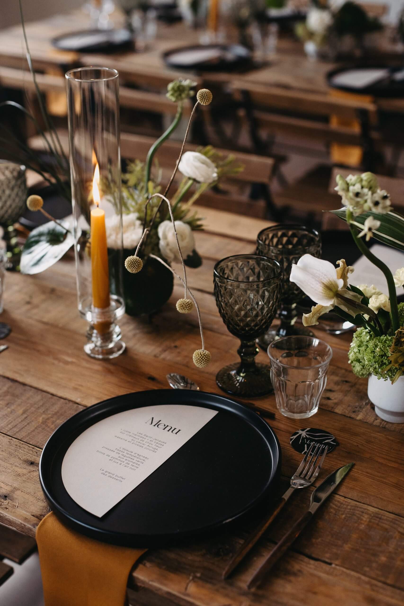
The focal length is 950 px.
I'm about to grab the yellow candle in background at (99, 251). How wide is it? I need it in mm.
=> 18 millimeters
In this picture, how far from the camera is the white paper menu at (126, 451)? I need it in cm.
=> 102.5 centimeters
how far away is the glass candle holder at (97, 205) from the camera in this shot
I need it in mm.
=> 1158 millimeters
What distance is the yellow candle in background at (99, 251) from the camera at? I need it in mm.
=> 1164 millimeters
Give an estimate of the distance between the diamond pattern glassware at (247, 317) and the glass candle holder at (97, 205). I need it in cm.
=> 23.3 centimeters
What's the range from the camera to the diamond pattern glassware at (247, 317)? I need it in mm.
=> 1099 millimeters
